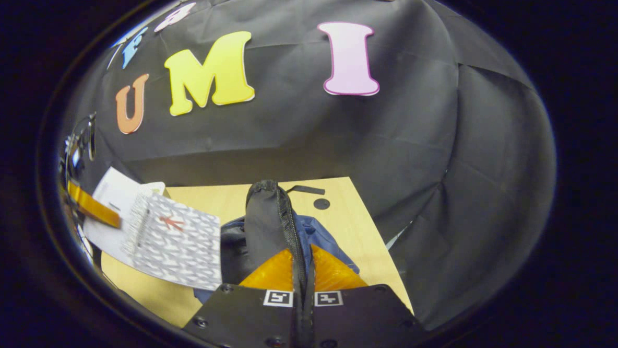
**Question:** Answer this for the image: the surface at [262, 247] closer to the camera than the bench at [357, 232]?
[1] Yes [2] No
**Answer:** [1]

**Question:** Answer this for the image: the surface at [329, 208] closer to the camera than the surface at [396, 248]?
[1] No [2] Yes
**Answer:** [2]

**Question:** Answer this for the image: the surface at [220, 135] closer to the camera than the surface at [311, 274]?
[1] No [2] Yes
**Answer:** [1]

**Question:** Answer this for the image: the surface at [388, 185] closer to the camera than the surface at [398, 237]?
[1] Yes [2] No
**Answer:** [1]

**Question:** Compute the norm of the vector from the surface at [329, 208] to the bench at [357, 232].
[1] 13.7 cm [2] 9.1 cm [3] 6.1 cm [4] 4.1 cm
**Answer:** [1]

